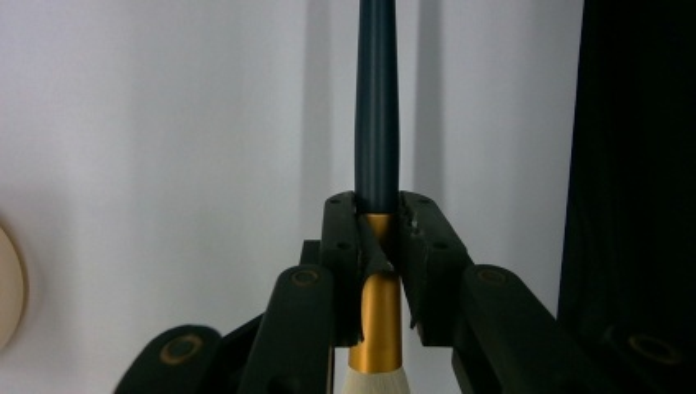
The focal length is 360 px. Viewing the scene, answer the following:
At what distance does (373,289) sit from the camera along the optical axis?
3.30 inches

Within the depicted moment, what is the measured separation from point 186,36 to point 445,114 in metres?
0.128

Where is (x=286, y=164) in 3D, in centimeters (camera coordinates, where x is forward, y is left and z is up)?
(16.8, 2.9, 1.5)

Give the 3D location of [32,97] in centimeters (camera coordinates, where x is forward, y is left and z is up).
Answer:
(18.7, 16.8, 5.3)

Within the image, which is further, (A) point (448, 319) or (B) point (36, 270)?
(B) point (36, 270)

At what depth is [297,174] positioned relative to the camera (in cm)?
16.7

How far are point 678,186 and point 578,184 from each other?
4.2 cm

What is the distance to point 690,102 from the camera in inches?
6.40

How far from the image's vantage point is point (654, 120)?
0.569 ft

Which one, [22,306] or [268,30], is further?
[22,306]

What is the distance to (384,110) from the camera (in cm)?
8.9

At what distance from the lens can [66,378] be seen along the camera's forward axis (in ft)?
0.656

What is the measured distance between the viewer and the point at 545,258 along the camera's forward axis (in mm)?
153

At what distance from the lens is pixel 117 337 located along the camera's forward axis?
19.2 cm

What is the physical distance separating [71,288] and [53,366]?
1.94 inches

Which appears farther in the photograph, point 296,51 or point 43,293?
point 43,293

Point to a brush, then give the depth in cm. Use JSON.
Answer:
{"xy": [378, 123], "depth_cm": 8.8}

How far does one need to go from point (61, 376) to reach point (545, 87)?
0.291 metres
